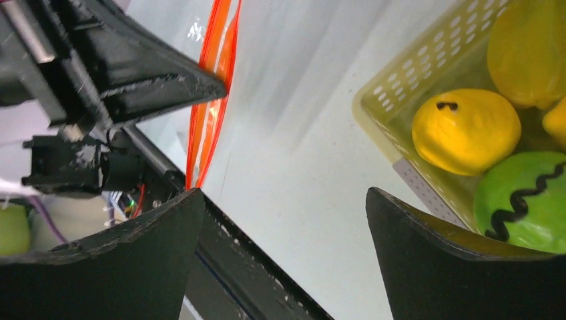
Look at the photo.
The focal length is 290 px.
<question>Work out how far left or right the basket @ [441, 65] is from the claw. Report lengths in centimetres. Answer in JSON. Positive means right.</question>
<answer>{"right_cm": 14.6}</answer>
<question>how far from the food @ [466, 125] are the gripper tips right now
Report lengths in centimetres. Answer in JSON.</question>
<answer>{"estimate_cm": 13.9}</answer>
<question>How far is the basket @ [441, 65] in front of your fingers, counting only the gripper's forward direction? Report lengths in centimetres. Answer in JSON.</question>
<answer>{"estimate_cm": 15.6}</answer>
